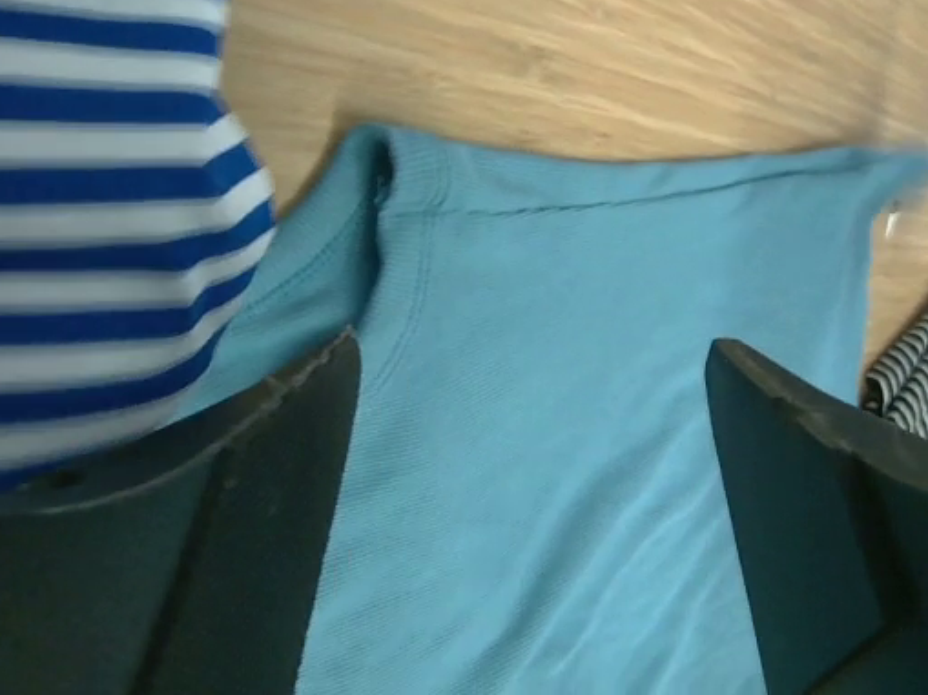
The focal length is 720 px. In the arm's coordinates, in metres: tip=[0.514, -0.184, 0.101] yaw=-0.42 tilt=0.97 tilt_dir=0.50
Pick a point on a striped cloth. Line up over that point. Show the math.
Striped cloth: pixel (121, 210)
Going straight down, the gripper lands at: (355, 289)
Error right in the image ≈ -0.074 m
Error up in the image ≈ 0.034 m
Image right, in the arm's axes = (cos(yaw), sin(yaw)) = (cos(-0.42), sin(-0.42)) = (0.913, -0.408)
Image up, in the arm's axes = (-sin(yaw), cos(yaw)) = (0.408, 0.913)
Move = error right · image right + error up · image up = -0.074 · (0.913, -0.408) + 0.034 · (0.408, 0.913) = (-0.054, 0.061) m
Target = tip + move = (0.514, -0.184) + (-0.054, 0.061) = (0.460, -0.123) m
Distance to move = √((-0.054)² + 0.061²) = 0.081 m
Lined up to begin with (within 0.02 m)? 0.081 ≥ 0.02, so no
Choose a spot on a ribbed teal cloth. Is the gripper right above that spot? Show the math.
Ribbed teal cloth: pixel (535, 544)
Going straight down, the gripper lands at: (355, 289)
Error right in the image ≈ 0.075 m
Error up in the image ≈ -0.113 m
Image right, in the arm's axes = (cos(yaw), sin(yaw)) = (cos(-0.42), sin(-0.42)) = (0.913, -0.408)
Image up, in the arm's axes = (-sin(yaw), cos(yaw)) = (0.408, 0.913)
Move = error right · image right + error up · image up = 0.075 · (0.913, -0.408) + (-0.113) · (0.408, 0.913) = (0.022, -0.134) m
Target = tip + move = (0.514, -0.184) + (0.022, -0.134) = (0.536, -0.318) m
Distance to move = √(0.022² + (-0.134)²) = 0.136 m
Lined up (within 0.02 m)? 0.136 ≥ 0.02, so no
